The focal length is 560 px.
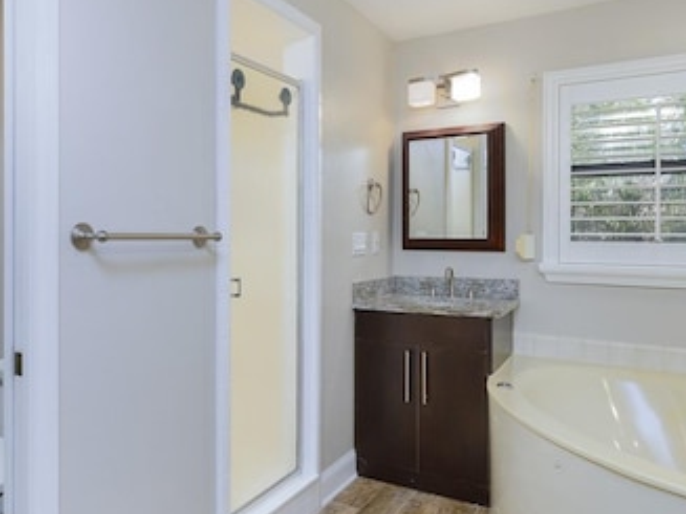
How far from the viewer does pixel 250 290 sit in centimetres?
249

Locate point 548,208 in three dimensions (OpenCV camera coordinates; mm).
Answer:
(1026, -254, 2985)

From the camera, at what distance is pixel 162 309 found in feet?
5.46

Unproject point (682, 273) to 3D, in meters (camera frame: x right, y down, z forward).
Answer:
(1.52, 0.07, 2.73)

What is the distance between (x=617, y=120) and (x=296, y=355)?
1916 millimetres

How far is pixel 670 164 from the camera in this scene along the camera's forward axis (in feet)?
9.09

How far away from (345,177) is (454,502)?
1623 millimetres

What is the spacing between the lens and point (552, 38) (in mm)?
2976

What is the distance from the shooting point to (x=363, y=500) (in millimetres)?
2735

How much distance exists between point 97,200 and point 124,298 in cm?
29

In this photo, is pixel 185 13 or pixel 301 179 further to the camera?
pixel 301 179

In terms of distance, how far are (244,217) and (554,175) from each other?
1.61 meters

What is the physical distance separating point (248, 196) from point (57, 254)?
1185 mm

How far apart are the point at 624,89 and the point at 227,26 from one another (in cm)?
199

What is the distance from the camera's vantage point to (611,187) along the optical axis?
2873 millimetres

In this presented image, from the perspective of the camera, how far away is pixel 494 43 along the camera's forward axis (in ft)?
10.2

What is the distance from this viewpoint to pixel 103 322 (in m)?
1.47

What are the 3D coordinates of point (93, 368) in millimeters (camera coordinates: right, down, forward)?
(-668, 293, 1441)

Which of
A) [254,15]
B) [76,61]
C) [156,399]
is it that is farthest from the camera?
[254,15]

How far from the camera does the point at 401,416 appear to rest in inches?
112

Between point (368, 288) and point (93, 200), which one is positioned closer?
point (93, 200)

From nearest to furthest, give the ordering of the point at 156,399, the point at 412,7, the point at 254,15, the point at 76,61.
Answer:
the point at 76,61 < the point at 156,399 < the point at 254,15 < the point at 412,7
